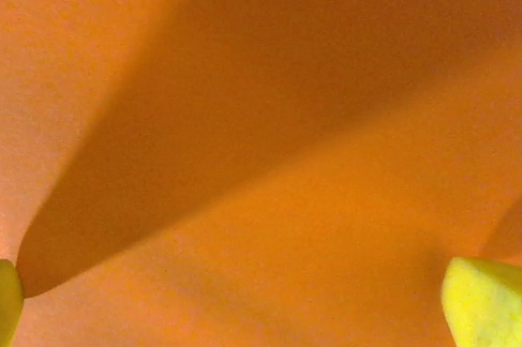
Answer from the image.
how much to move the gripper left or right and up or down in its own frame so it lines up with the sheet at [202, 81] Go 0.6 cm left and 4.3 cm up.
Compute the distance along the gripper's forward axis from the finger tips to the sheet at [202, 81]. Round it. Around 1 centimeter.
